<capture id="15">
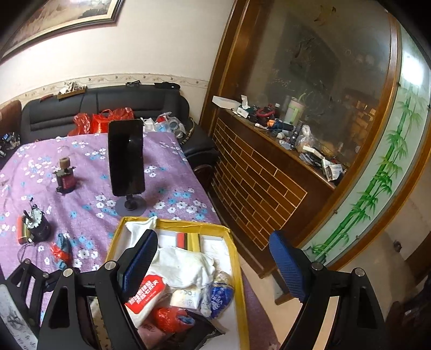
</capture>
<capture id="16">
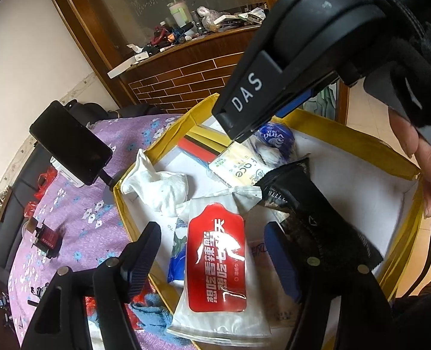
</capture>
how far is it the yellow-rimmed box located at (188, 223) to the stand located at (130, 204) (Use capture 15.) Around 16.7 cm.
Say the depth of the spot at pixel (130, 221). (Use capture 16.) Around 21.0 cm.
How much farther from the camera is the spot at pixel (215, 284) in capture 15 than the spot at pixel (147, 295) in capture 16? 9.7 cm.
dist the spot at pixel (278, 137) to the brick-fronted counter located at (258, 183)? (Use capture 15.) Around 29.6 cm.
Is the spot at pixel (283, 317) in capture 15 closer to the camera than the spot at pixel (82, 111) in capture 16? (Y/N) Y.
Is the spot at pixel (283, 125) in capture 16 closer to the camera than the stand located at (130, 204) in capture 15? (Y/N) Y.
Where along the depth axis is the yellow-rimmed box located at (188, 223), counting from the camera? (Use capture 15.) Around 33.2 cm.
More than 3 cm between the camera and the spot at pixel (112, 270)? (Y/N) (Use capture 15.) Y.
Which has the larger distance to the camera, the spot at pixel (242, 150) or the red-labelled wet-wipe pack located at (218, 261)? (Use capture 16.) The spot at pixel (242, 150).
